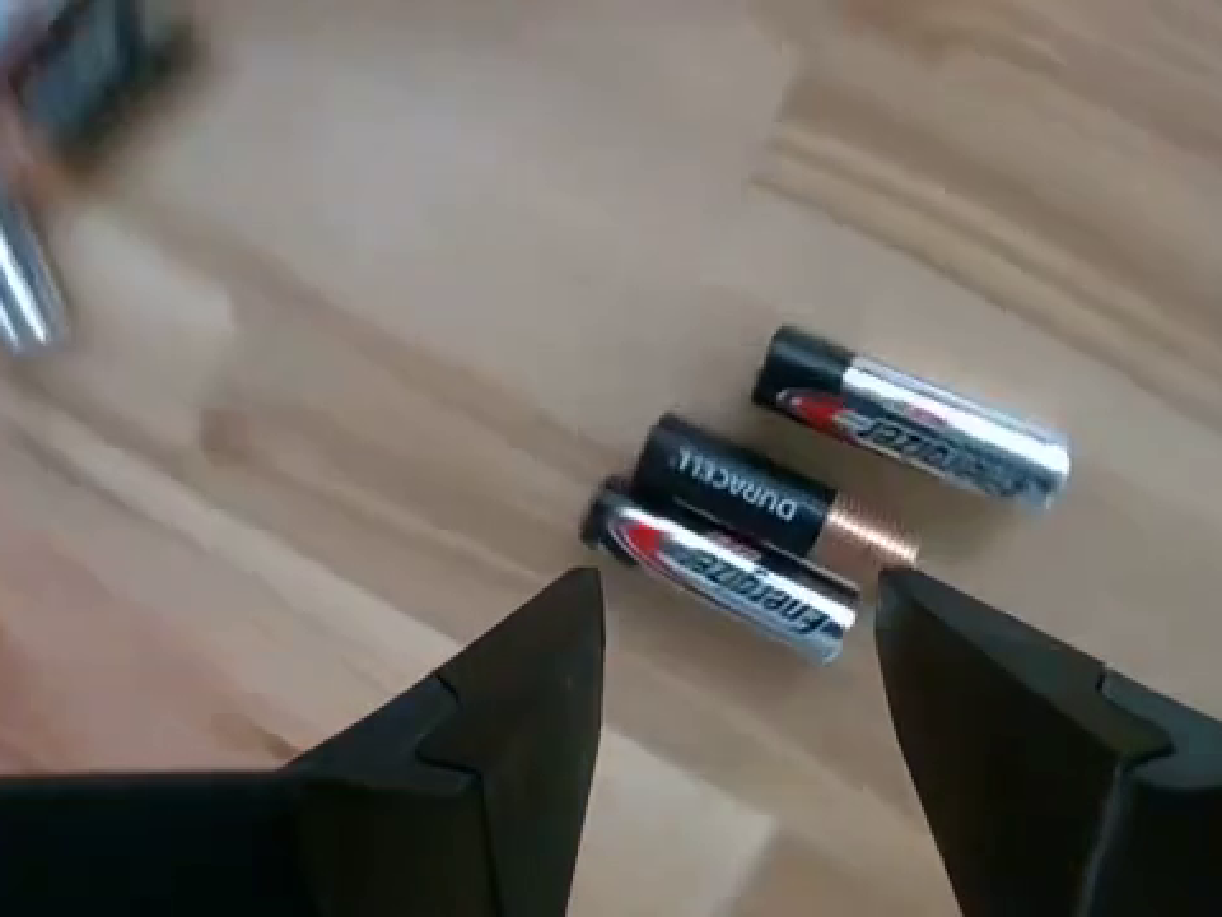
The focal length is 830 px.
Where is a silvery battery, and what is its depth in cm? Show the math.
Position in the image: (752, 584)
Endpoints: (593, 505), (846, 631)
Apparent size = sqrt((846 - 593)^2 + (631 - 505)^2) = 283 px
True size ≈ 4.8 cm
Distance = focal length * true size / apparent size = 830 * 4.8 / 283 = 14.1 cm
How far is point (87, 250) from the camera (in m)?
0.175
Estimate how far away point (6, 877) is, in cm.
3.4
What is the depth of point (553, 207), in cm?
15.0
